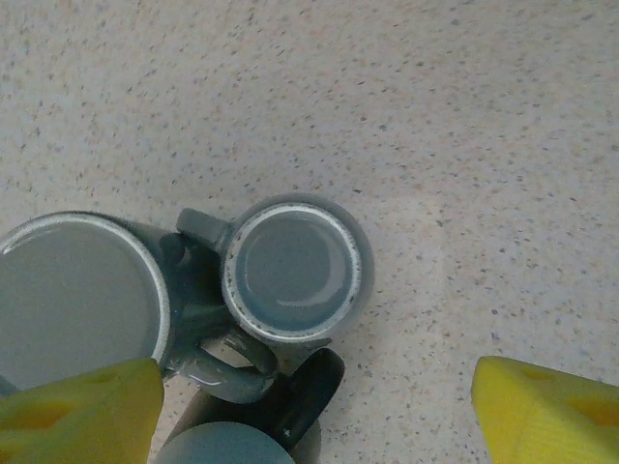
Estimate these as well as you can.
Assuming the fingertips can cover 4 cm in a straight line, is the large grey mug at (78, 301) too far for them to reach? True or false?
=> True
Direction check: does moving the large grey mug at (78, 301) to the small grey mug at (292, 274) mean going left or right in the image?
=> Right
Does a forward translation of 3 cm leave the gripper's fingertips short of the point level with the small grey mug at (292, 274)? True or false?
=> True
